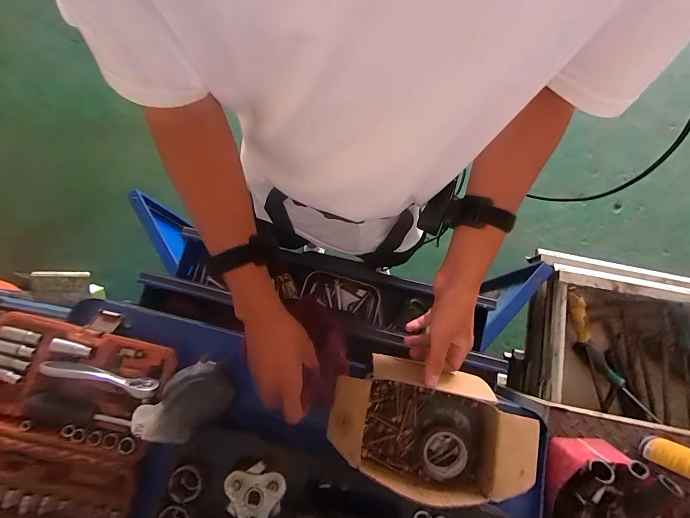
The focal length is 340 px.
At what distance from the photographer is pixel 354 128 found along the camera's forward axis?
29.4 cm

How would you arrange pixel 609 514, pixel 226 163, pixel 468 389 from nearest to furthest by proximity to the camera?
pixel 226 163, pixel 468 389, pixel 609 514

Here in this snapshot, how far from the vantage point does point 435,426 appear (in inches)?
16.72

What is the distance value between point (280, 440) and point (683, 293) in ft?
2.824

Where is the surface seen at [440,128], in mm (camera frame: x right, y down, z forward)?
(77, -106, 272)

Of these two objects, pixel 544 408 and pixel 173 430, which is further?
pixel 544 408

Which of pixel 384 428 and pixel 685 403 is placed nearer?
pixel 384 428

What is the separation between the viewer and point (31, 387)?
17.42 inches

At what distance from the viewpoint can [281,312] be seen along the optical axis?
1.333 ft

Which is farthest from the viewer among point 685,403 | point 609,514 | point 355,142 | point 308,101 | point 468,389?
point 685,403

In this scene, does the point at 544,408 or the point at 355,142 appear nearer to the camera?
the point at 355,142

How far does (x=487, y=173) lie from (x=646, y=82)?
0.153 m

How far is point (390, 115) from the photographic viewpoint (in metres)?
0.272

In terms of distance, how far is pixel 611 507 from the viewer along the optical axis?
0.533 m

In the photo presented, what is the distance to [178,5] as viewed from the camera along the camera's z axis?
0.214 metres

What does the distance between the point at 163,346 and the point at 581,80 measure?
57.0 cm

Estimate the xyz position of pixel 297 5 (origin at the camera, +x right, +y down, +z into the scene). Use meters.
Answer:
(-0.027, -0.148, 0.195)

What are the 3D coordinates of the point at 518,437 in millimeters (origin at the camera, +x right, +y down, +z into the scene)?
(206, 212, 400)

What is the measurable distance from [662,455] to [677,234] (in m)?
1.426

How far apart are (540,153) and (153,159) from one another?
2078mm

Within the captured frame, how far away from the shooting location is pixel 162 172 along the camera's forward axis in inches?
77.23

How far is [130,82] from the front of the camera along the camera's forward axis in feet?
0.925

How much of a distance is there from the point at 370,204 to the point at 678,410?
0.812 metres
